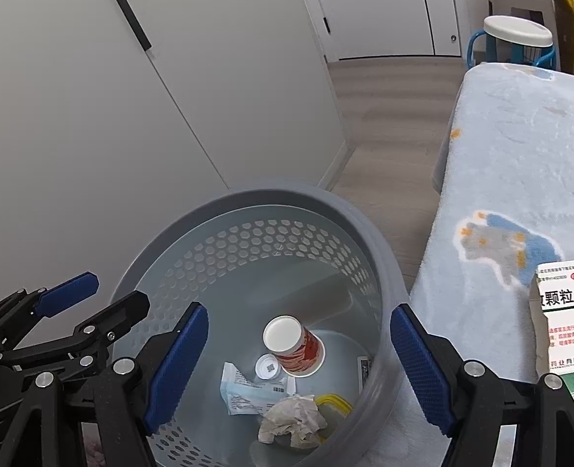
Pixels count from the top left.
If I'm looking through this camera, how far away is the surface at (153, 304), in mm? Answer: 292 mm
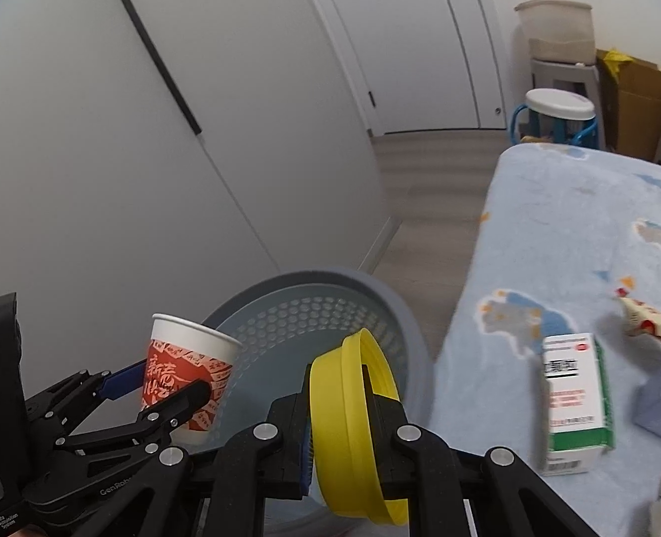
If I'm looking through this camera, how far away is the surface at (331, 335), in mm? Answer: 368 mm
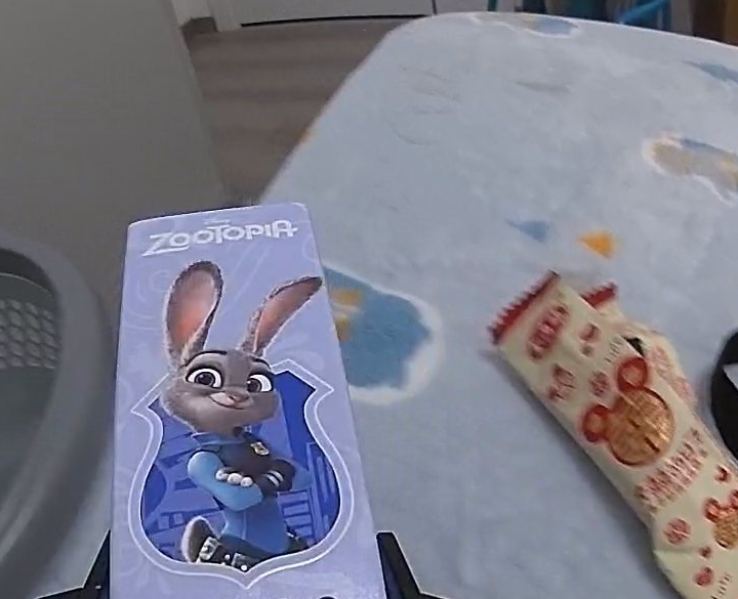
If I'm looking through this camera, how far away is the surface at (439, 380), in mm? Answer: 215 mm
